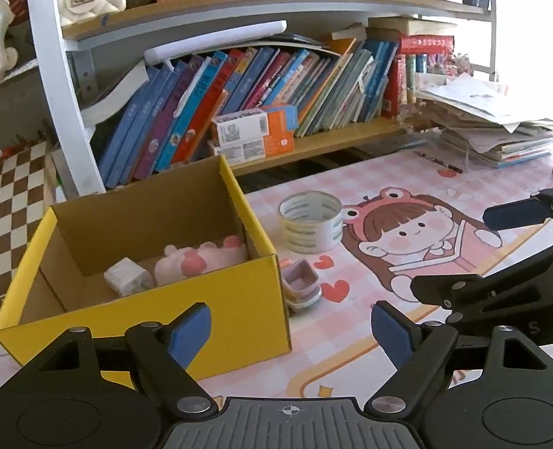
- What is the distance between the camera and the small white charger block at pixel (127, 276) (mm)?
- Approximately 360 mm.
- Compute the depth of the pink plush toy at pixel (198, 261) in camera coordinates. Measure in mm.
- The pink plush toy at pixel (198, 261) sits about 283 mm away.
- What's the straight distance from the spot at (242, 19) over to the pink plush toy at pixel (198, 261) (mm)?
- It's about 588 mm.
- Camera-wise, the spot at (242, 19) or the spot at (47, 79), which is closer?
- The spot at (47, 79), by the look of it.
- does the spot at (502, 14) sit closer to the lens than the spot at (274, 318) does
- No.
